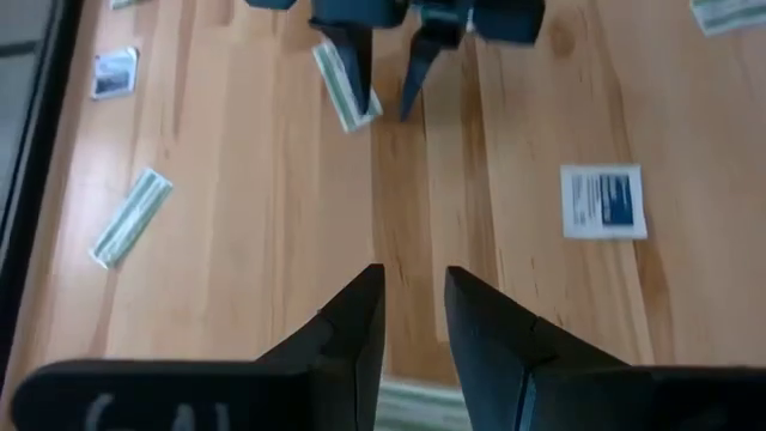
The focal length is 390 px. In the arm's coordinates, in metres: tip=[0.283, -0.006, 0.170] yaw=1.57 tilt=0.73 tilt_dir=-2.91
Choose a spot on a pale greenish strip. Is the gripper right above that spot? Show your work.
Pale greenish strip: at (152, 187)
Going straight down, the gripper lands at: (452, 332)
Error right in the image ≈ -0.256 m
Error up in the image ≈ 0.127 m
Image right, in the arm's axes = (cos(yaw), sin(yaw)) = (cos(1.57), sin(1.57)) = (0.001, 1.000)
Image up, in the arm's axes = (-sin(yaw), cos(yaw)) = (-1.000, 0.001)
Move = error right * image right + error up * image up = -0.256 * (0.001, 1.000) + 0.127 * (-1.000, 0.001) = (-0.127, -0.256) m
New position = tip + move = (0.283, -0.006) + (-0.127, -0.256) = (0.156, -0.262) m
Length of the move = sqrt((-0.127)^2 + (-0.256)^2) = 0.286 m
Lined up (within 0.02 m)? 0.286 >= 0.02, so no
